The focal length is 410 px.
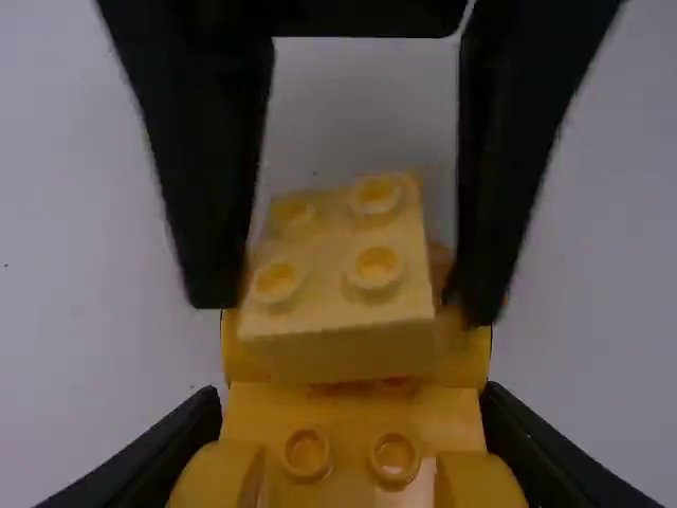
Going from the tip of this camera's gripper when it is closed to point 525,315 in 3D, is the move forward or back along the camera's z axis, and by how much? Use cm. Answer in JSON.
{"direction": "forward", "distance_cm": 2.6}

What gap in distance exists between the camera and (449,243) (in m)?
0.138

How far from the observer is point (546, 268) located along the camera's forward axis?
0.132 metres

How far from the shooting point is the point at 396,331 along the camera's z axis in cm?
6.6

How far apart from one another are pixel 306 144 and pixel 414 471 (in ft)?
0.433

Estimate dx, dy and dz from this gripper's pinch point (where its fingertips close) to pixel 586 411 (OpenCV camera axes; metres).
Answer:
(0.060, 0.004, 0.009)

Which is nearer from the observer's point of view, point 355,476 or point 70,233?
point 355,476

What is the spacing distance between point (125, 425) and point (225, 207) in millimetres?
65

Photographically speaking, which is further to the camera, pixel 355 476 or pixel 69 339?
pixel 69 339

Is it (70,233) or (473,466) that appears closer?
(473,466)

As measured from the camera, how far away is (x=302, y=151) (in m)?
0.166

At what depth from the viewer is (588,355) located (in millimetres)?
114

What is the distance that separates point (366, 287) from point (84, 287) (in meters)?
0.101

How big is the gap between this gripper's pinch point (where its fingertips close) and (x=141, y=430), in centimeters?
5.2

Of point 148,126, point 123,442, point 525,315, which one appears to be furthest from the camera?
point 525,315

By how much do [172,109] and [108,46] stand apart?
0.683ft

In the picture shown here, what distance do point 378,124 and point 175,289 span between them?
10.8cm

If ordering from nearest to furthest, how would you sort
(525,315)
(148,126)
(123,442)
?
1. (148,126)
2. (123,442)
3. (525,315)

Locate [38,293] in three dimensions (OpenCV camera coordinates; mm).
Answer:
(-93, 11, 123)

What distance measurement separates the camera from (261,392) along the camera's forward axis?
8.1 cm

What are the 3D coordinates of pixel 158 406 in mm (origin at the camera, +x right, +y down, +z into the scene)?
(-48, 37, 103)

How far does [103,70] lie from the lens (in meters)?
0.204

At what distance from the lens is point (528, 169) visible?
63 millimetres

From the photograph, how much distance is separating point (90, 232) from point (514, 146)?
13.6 cm

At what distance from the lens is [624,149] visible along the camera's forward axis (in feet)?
0.560

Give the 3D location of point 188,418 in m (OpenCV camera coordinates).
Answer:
(-0.029, 0.029, 0.074)

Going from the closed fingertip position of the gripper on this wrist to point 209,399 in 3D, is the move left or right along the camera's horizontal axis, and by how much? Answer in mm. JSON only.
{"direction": "left", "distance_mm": 28}
